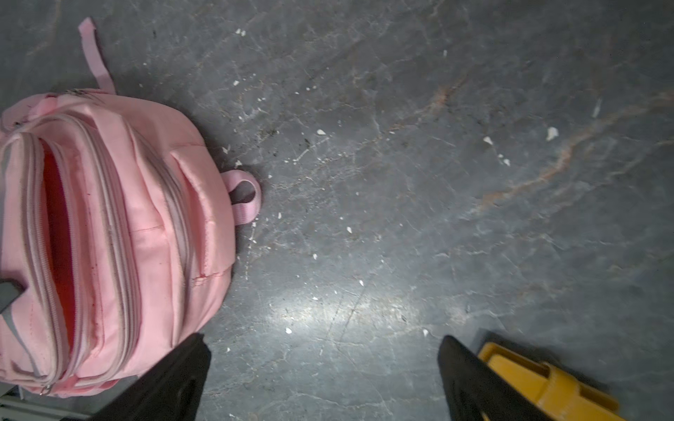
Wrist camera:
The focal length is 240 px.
The gap from the gripper tips to the bag at (120,216) is around 23.2 centimeters.
